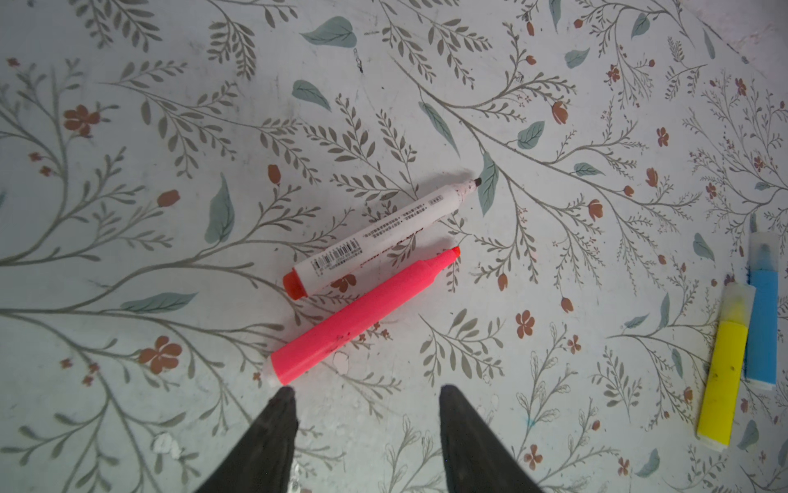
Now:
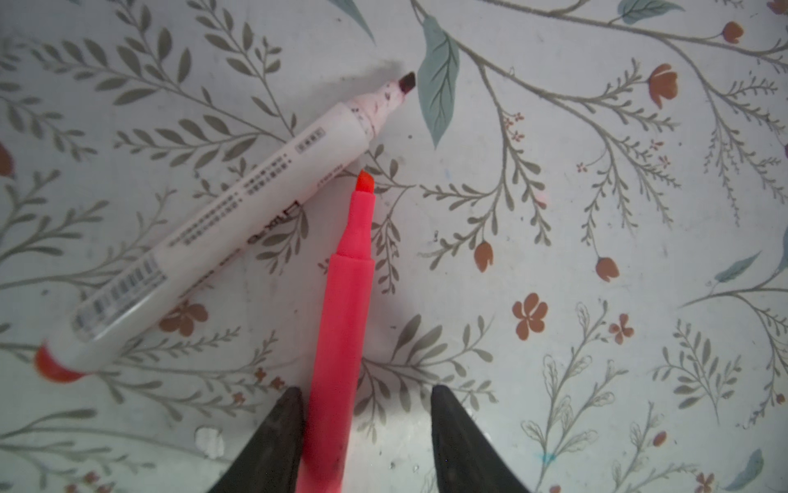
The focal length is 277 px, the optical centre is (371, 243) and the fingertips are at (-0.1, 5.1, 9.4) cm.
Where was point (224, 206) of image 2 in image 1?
[393, 222]
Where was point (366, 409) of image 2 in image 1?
[430, 362]
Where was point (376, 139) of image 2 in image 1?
[459, 206]
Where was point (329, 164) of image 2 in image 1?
[440, 214]
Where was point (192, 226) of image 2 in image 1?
[376, 229]
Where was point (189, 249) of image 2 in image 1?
[375, 240]
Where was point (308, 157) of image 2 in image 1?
[433, 208]
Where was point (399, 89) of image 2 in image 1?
[475, 184]
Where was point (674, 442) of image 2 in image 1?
[604, 429]
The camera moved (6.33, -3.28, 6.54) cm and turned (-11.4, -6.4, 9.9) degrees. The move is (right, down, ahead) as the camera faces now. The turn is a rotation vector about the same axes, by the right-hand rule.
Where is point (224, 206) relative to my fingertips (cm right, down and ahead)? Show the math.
Match in image 1: (393, 222)
Lens distortion: small
Without the rotation = (393, 222) rotated by (11.4, 6.4, -9.9) degrees = (417, 158)
Shift in x = 417 - 224 = 193 px
Pixels from centre = 417 - 371 = 46 px
Depth = (focal length · move right - pixels from centre · move ahead) / shift = (277 · 6.33 - 46 · 6.54) / 193 = (1753.41 - 300.84) / 193 = 1452.57 / 193 = 7.5 cm
Right of the camera = (x - centre x) · depth / focal length = (224 - 371) · 7.5 / 277 = -4.0 cm
Down from the camera = (y - centre y) · depth / focal length = (206 - 243) · 7.5 / 277 = -1.0 cm
From the fingertips = (right, down, depth) - fingertips = (-4.0, -1.0, 7.5) - (-0.1, 5.1, 9.4) = (-3.9, -6.1, -1.9) cm
Between the fingers? no
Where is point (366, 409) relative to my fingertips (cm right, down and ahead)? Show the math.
Match in image 1: (430, 362)
Lens distortion: small
Without the rotation = (430, 362) rotated by (11.4, 6.4, -9.9) degrees = (473, 290)
Shift in y = 290 - 409 = -119 px
Pixels from centre = 290 - 243 = 47 px
Depth = (focal length · move down - pixels from centre · move ahead) / shift = (277 · (-3.28) - 47 · 6.54) / (-119) = (-908.56 - 307.38) / (-119) = -1215.94 / (-119) = 10.2 cm
Right of the camera ≈ -0.2 cm
Down from the camera ≈ 5.7 cm
From the fingertips = (right, down, depth) - fingertips = (-0.2, 5.7, 10.2) - (-0.1, 5.1, 9.4) = (-0.1, 0.6, 0.8) cm
Between the fingers? maybe
